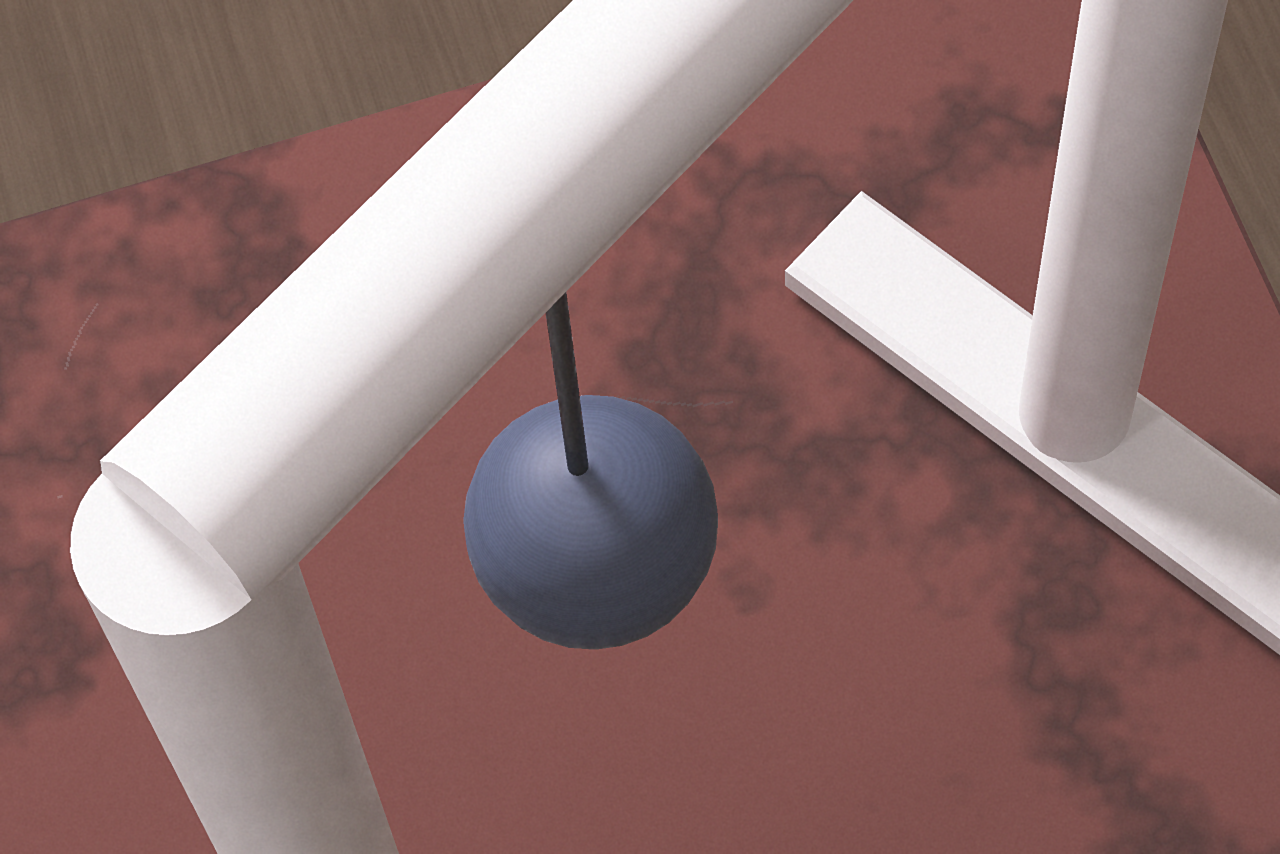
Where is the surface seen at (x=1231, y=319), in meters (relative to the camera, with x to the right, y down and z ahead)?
(0.149, -0.027, 0.807)

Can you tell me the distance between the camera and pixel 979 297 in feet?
2.612

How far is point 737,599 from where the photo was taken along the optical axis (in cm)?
78.0

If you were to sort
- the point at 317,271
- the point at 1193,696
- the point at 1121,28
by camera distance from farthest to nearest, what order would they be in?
the point at 1193,696 → the point at 1121,28 → the point at 317,271

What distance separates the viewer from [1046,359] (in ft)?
2.419

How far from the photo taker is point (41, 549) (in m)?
0.793

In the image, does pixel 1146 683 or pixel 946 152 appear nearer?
pixel 1146 683

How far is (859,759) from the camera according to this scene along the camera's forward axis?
0.761 meters

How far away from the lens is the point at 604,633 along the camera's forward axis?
52.7cm

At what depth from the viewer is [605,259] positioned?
822 millimetres

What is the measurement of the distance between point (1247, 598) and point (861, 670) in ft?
0.306

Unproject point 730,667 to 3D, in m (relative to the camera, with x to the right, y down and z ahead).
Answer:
(0.022, 0.058, 0.772)

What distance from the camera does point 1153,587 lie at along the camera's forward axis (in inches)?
30.58

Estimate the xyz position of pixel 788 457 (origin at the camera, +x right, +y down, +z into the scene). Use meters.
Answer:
(0.037, 0.008, 0.795)

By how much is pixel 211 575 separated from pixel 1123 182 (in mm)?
295

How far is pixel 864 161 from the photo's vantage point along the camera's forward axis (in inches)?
32.72

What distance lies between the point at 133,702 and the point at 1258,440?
0.284 m

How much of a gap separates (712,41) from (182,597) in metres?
0.103

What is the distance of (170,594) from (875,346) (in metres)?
0.409

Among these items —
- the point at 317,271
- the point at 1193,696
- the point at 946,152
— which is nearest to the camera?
the point at 317,271

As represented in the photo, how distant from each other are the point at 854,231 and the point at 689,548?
292 mm

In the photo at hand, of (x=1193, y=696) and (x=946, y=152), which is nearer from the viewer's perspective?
(x=1193, y=696)

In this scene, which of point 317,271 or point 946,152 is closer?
point 317,271
